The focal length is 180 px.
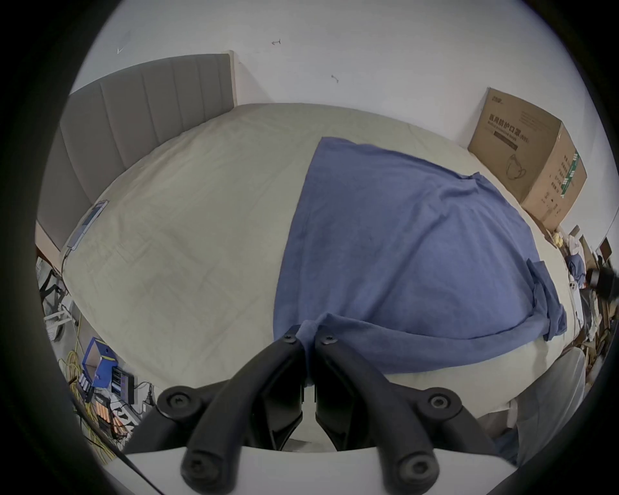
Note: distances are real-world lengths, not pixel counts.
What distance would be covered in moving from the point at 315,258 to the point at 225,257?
0.098 m

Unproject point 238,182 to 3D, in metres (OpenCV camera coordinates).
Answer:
(-0.117, -0.108, 0.272)

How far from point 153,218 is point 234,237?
6.34 inches

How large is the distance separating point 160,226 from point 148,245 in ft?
0.113

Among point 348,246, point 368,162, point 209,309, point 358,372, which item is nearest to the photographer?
point 358,372

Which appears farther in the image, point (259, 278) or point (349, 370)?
point (259, 278)

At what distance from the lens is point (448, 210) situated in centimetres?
25.8

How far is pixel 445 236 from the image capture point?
0.223 m

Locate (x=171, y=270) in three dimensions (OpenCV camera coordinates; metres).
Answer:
(-0.158, 0.025, 0.168)

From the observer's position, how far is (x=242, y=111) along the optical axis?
2.181 feet

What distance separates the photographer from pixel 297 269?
0.182m

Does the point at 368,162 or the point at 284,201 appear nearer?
the point at 284,201

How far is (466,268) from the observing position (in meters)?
0.191

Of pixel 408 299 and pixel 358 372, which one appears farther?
pixel 408 299

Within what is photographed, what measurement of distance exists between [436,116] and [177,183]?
127.2 centimetres

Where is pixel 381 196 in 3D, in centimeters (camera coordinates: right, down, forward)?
(11.3, -8.1, 26.6)

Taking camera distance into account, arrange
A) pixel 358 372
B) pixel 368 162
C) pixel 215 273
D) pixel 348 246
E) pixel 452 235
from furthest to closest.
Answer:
pixel 368 162 → pixel 452 235 → pixel 348 246 → pixel 215 273 → pixel 358 372

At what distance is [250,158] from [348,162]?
7.73 inches

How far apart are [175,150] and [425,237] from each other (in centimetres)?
62.5

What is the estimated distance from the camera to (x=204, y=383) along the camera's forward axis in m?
0.108

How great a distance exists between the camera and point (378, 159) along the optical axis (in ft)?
1.166

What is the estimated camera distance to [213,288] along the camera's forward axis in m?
0.162

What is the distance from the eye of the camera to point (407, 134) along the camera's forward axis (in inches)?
22.52
